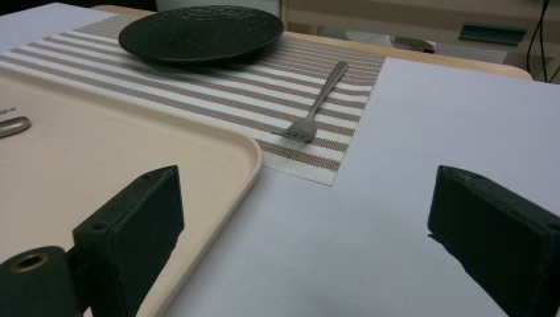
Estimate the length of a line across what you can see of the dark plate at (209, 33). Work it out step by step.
Real size ≈ 20.0 cm
Edges: (119, 40), (282, 28)
Size in the image = √((282 - 119)² + (40 - 28)²) = 163 px
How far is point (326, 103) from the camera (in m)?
0.278
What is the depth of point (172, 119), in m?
0.241
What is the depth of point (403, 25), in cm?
125.8
